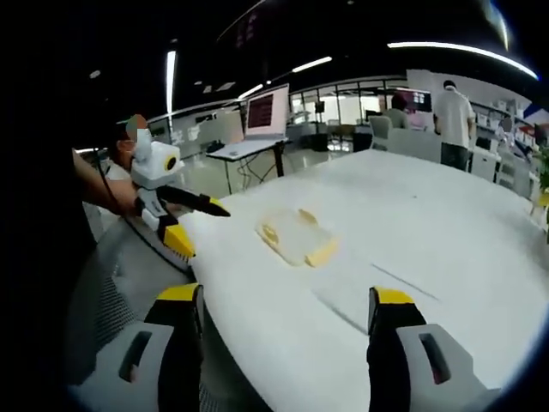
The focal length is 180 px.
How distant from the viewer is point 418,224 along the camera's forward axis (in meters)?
0.336

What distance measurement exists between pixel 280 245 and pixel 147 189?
0.862ft

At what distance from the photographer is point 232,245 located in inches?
15.03

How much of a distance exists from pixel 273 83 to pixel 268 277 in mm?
6283

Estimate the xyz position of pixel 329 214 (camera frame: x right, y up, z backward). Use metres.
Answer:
(0.120, -0.012, -0.439)

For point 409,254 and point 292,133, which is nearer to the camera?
point 409,254

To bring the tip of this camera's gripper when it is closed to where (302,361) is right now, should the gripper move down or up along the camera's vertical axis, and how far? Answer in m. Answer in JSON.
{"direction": "down", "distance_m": 0.123}

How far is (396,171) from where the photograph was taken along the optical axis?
0.666 metres

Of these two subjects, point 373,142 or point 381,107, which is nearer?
point 373,142

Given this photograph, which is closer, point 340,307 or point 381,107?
point 340,307

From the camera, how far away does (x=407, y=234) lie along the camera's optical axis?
1.034ft

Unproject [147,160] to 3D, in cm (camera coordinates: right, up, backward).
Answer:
(-19.9, 7.3, -20.9)

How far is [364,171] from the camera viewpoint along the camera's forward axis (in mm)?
699

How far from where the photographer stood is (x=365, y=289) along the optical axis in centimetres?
23.2

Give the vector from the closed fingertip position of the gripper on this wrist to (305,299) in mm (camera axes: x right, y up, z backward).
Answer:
(24, -75, -113)

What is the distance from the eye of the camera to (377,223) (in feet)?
1.216

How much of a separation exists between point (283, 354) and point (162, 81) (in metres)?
4.954

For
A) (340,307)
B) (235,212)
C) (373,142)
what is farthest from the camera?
(373,142)

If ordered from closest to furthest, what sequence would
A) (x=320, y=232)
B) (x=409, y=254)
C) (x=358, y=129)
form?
(x=409, y=254), (x=320, y=232), (x=358, y=129)

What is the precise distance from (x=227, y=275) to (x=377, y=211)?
0.374 meters

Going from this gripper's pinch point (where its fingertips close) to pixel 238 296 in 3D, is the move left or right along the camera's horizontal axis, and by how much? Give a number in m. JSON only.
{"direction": "left", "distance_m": 0.079}

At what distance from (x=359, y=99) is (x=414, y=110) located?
290.7cm

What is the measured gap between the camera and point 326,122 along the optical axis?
5.014 metres

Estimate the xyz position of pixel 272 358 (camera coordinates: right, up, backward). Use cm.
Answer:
(-1.1, -17.9, -16.5)

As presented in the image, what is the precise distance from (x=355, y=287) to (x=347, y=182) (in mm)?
444

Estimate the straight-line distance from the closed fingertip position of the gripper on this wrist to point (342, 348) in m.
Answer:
0.132

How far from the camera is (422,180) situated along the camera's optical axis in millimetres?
546
